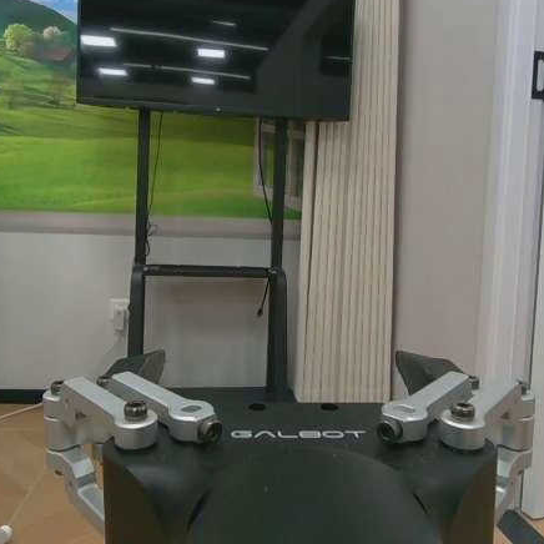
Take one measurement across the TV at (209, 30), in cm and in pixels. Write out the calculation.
Actual size ≈ 94.1 cm
Edges: (78, 23), (351, 39)
Size in the image = √((351 − 78)² + (39 − 23)²) = 273 px
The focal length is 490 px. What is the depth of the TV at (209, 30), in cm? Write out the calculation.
Distance = focal length × actual size ÷ size in the image = 490 × 94.1 ÷ 273 = 168.9 cm
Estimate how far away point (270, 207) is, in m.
2.000
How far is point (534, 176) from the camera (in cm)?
129.4
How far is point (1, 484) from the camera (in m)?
1.380
